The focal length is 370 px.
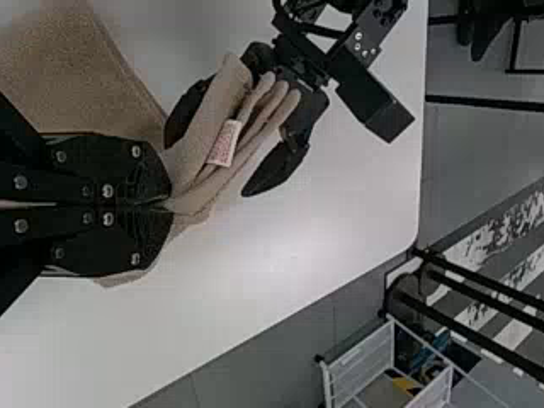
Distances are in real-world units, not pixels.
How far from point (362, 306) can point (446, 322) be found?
47.4 cm

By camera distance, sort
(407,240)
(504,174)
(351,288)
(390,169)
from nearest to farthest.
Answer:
(390,169), (407,240), (351,288), (504,174)

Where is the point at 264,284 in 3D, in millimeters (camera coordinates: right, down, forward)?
(-11, 121, 554)

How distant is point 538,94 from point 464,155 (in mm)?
1022

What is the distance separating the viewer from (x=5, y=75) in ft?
1.09

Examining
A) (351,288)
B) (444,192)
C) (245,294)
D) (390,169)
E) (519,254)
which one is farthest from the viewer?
(519,254)

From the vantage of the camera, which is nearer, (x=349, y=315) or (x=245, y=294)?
(x=245, y=294)

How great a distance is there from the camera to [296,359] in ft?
6.30

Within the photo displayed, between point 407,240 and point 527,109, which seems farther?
point 527,109

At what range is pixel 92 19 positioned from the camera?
13.78 inches

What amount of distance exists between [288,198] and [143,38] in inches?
10.68

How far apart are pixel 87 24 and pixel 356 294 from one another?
194.7cm

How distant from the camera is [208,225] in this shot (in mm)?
479

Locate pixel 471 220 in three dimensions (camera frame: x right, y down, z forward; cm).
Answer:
(147.7, 12.0, 262.8)

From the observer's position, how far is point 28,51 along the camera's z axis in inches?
13.20

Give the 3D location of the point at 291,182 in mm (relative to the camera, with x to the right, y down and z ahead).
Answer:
(29, -31, 533)

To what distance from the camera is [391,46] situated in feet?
1.86

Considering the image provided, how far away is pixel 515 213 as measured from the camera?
9.988ft

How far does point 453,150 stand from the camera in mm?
2243

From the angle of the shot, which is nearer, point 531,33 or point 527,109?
point 527,109

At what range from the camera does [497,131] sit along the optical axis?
2.49 meters

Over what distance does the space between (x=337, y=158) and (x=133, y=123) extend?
0.998 ft

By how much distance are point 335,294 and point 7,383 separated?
5.598 feet
